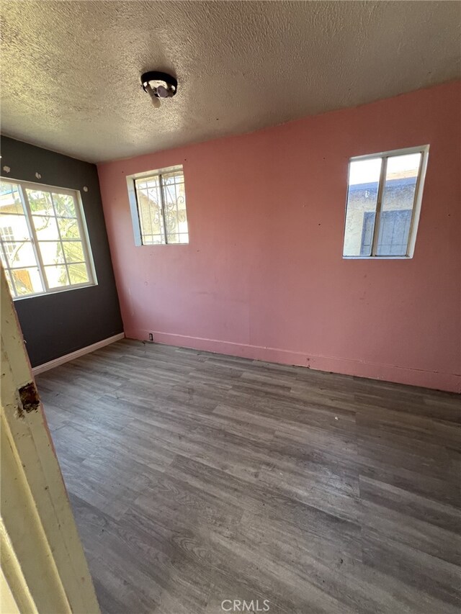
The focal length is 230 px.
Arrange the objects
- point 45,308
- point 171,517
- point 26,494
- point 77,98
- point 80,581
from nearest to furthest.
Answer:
1. point 26,494
2. point 80,581
3. point 171,517
4. point 77,98
5. point 45,308

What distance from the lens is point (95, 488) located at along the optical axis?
145 centimetres

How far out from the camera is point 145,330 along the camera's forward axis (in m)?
3.73

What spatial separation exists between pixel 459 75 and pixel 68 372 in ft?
14.9

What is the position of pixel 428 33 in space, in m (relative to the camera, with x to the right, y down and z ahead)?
(1.13, -1.57, 1.34)

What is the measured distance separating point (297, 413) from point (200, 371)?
1204 mm

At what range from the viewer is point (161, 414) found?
6.77 ft

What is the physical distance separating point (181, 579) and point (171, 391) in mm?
1434

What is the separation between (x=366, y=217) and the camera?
229cm

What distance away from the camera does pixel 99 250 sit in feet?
11.4

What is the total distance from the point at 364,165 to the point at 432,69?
0.68 metres

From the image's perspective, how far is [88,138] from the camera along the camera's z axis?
2490mm

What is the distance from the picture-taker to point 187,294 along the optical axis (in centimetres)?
324

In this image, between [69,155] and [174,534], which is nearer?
[174,534]

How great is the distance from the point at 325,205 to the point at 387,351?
5.22 feet

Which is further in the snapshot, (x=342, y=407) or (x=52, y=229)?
(x=52, y=229)

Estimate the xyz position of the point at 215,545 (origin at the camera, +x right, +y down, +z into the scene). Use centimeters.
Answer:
(-7, 117, 114)

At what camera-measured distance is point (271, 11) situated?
3.88 feet

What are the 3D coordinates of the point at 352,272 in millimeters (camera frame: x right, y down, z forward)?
(1226, -347, 2344)

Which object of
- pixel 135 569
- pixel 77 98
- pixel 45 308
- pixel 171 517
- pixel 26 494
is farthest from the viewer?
pixel 45 308

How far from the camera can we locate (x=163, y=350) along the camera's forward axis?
3367 millimetres

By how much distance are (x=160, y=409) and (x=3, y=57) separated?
103 inches

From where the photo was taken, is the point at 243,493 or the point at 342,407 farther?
the point at 342,407
